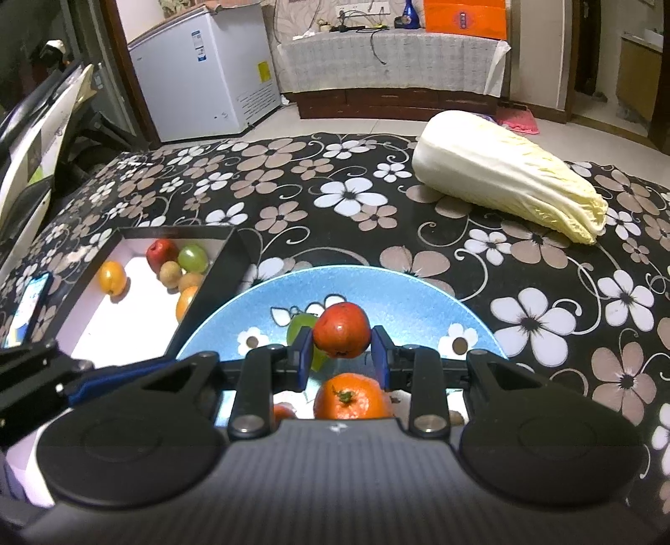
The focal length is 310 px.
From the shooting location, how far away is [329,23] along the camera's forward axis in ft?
5.29

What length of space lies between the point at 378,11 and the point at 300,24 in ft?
1.79

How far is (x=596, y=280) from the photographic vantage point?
0.20 meters

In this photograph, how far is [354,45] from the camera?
1.34m

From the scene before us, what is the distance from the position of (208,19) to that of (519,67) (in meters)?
1.82

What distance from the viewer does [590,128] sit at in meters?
1.47

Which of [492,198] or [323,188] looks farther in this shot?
[323,188]

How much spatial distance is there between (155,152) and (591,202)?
0.74 m

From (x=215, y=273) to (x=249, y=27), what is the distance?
2.00 metres

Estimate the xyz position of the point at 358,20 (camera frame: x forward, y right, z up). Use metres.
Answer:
(1.551, 0.119, 1.507)

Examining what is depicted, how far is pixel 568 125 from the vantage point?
1487mm

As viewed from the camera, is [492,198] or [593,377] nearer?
[593,377]

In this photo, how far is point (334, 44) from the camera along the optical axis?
4.496 ft

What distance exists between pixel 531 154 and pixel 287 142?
35.8 centimetres

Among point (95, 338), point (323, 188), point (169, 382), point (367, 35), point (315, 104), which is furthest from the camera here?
point (315, 104)

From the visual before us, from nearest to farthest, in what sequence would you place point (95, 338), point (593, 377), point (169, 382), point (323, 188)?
point (169, 382), point (593, 377), point (95, 338), point (323, 188)

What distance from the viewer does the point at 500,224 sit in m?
0.27

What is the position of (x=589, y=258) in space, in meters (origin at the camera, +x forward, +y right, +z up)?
(0.223, 0.234, -0.001)

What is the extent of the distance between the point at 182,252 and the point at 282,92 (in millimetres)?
2180

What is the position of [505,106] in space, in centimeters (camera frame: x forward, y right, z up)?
(156.0, 102.3, 93.7)

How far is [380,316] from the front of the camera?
204 millimetres

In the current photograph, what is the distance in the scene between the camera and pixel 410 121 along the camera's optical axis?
157.6cm

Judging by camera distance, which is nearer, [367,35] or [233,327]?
[233,327]
